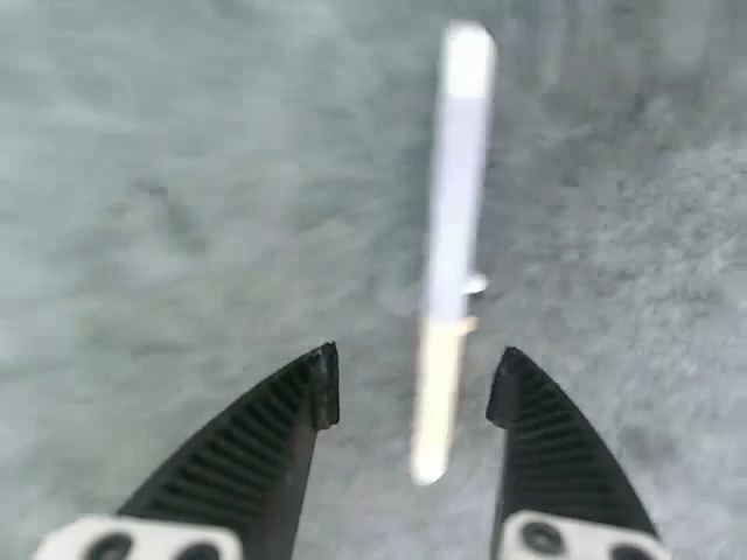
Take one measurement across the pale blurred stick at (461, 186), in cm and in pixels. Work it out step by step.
Real size ≈ 14.1 cm
Endpoints: (440, 477), (474, 23)
Size in the image = sqrt((474 - 440)^2 + (477 - 23)^2) = 455 px
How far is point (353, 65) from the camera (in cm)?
13.0
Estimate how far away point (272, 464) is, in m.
0.09
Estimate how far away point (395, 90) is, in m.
0.13
